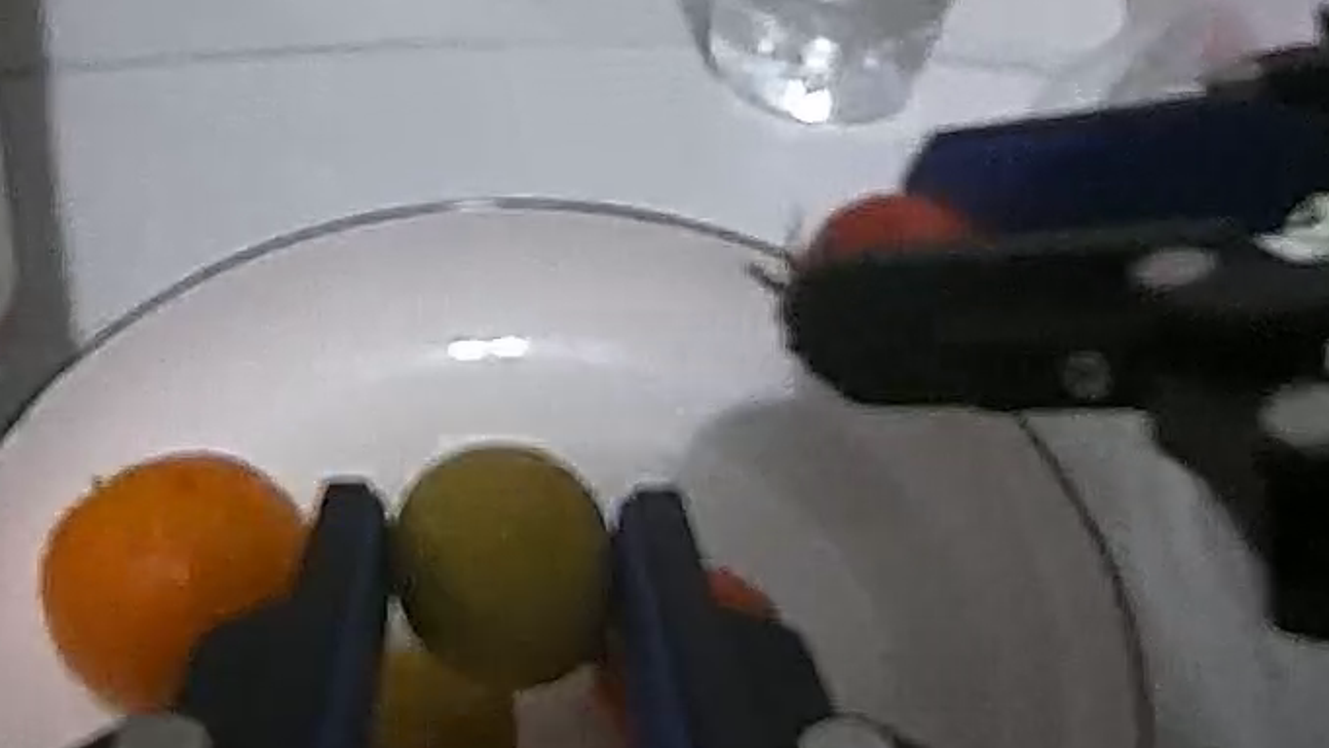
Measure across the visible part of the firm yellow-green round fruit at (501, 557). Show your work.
Physical size ≈ 2.5 cm
Edge pixels: (501, 445), (501, 690)
Size in pixels = 690 - 445 = 245 px
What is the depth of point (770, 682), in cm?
8.9
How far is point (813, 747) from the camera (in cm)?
7.8
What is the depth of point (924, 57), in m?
0.298
